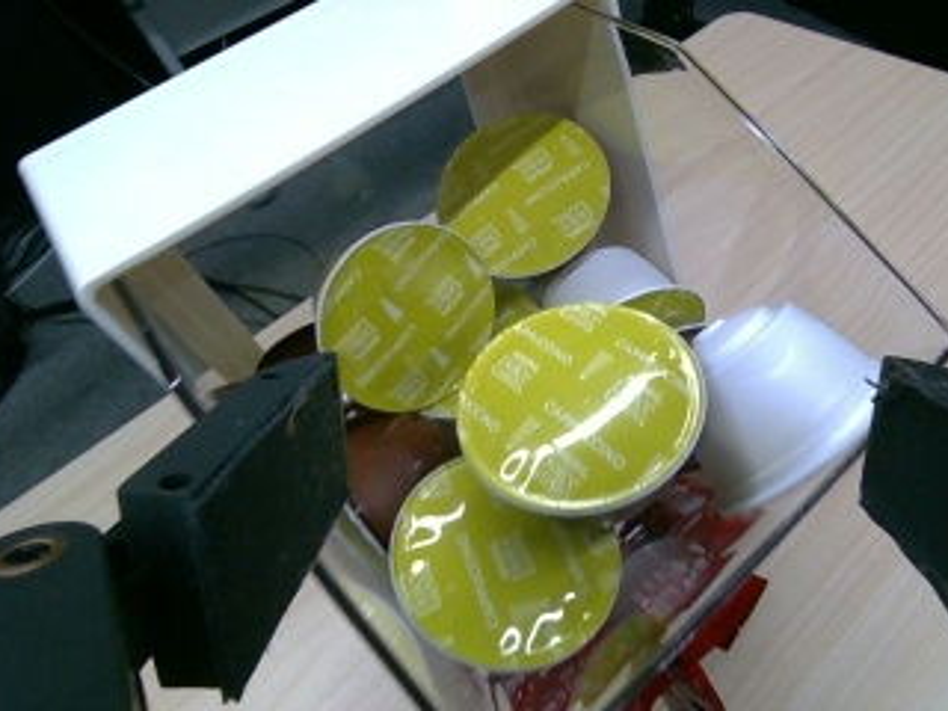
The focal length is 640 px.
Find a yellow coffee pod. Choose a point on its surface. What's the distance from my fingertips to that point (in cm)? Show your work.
Where the fingertips would meet: pixel (606, 392), depth ≈ 11.2 cm
Yellow coffee pod: pixel (582, 419), depth ≈ 13.2 cm
Forward = object depth − fingertip depth = 13.2 − 11.2 = 2.0 cm
Right of the fingertips ≈ -0.3 cm
Down from the fingertips ≈ 0.7 cm
Total distance = √(forward² + right² + down²) = √(2.0² + (-0.3)² + 0.7²) = 2.1 cm
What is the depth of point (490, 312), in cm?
18.9
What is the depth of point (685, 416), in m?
0.13
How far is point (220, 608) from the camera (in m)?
0.07
